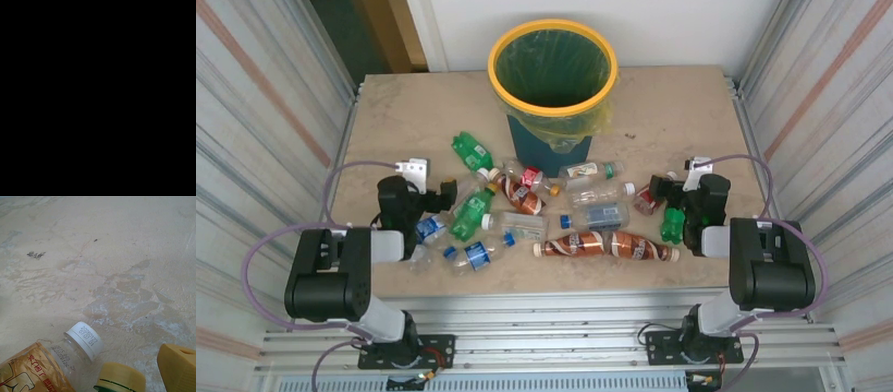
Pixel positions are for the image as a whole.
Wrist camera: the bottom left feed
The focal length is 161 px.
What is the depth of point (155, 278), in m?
0.20
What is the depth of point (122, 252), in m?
0.23
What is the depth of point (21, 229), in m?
0.32
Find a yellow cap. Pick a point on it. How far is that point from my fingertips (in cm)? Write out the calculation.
Where the fingertips would meet: at (77, 351), depth ≈ 9.4 cm
Yellow cap: at (120, 380), depth ≈ 9.7 cm
Ahead = object depth - fingertip depth = 9.7 - 9.4 = 0.3 cm
Right of the fingertips ≈ 2.6 cm
Down from the fingertips ≈ 1.9 cm
Distance = √(ahead² + right² + down²) = √(0.3² + 2.6² + 1.9²) = 3.2 cm
